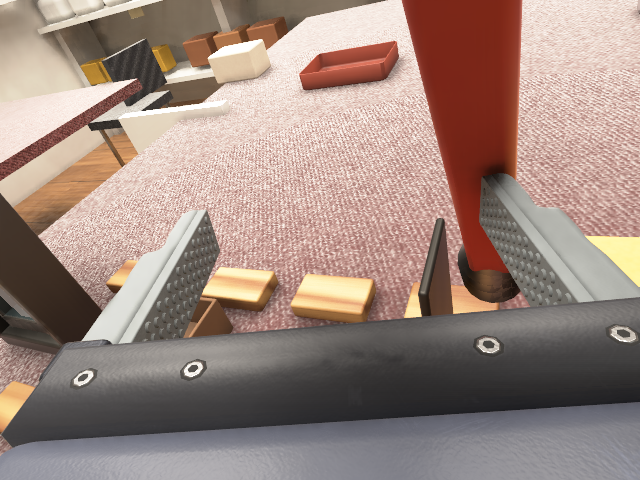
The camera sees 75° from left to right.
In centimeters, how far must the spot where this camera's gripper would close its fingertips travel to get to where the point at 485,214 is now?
5.2

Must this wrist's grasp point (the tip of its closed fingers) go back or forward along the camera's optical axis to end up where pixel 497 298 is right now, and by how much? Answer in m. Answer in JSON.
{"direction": "forward", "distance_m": 0.121}

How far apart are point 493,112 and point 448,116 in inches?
0.50

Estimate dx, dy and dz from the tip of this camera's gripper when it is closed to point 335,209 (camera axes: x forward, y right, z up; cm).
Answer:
(56.5, 1.8, 4.4)

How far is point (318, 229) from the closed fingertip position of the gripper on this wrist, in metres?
0.533

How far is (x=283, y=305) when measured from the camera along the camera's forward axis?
581 millimetres

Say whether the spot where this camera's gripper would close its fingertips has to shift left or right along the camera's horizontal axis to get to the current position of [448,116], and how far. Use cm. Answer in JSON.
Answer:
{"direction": "right", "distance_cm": 3.1}

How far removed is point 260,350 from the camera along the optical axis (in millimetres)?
75

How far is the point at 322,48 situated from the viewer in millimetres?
1572

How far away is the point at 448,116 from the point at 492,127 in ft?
0.047

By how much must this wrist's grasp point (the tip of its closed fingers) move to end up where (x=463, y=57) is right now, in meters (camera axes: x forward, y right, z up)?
(-0.057, 0.028, 0.037)

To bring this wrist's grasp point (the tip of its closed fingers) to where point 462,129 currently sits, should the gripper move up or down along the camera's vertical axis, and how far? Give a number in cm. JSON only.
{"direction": "up", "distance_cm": 2.6}

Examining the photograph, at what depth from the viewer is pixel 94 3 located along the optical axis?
3.114 m

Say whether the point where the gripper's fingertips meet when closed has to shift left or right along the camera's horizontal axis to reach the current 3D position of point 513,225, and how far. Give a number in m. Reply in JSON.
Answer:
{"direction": "right", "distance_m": 0.049}

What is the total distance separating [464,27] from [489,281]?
0.197 metres

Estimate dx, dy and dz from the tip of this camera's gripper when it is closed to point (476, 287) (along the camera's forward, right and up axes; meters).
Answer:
(0.111, 0.094, -0.041)

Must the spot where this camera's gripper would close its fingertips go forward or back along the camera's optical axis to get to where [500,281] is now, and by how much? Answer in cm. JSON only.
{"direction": "forward", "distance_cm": 9.9}

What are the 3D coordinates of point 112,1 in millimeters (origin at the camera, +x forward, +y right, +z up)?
(3031, -1506, 1731)

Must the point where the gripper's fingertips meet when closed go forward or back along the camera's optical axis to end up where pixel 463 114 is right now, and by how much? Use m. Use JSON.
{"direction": "back", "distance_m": 0.037}

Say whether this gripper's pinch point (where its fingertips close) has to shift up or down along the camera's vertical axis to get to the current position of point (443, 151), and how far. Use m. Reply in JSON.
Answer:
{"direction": "up", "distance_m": 0.022}
